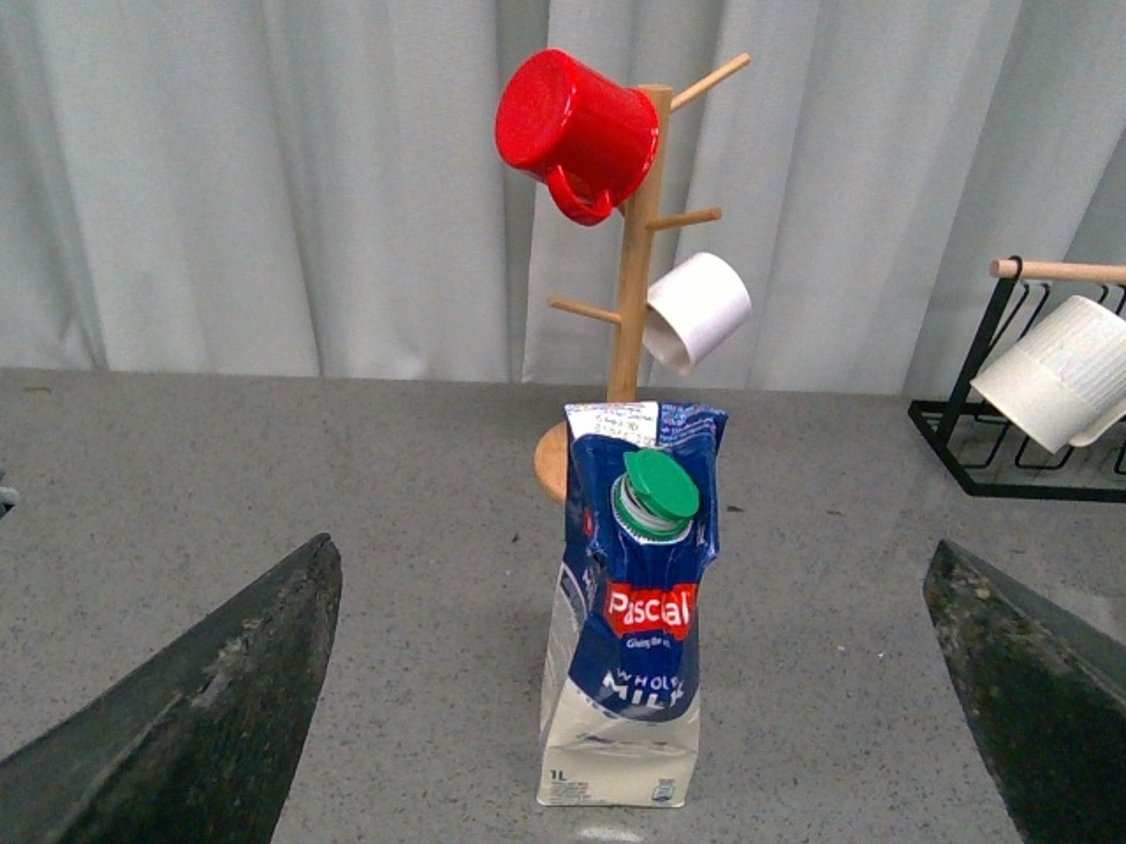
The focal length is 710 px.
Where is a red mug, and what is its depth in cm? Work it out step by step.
Pixel: (576, 130)
Opposite edges: (500, 102), (645, 174)
Span in the image = √((645 − 500)² + (174 − 102)²) = 162 px
True span ≈ 9.4 cm
Distance from the camera = focal length × true span / span in the image = 710 × 9.4 / 162 = 41.2 cm
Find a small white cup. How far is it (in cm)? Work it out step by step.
Pixel: (697, 303)
Opposite edges: (650, 350), (733, 269)
Span in the image = √((733 − 650)² + (350 − 269)²) = 116 px
True span ≈ 8.7 cm
Distance from the camera = focal length × true span / span in the image = 710 × 8.7 / 116 = 53.2 cm
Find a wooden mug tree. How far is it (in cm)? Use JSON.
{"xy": [643, 206], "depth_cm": 45.6}
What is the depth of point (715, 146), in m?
0.568
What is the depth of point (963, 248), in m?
0.662
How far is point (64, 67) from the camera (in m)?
0.532
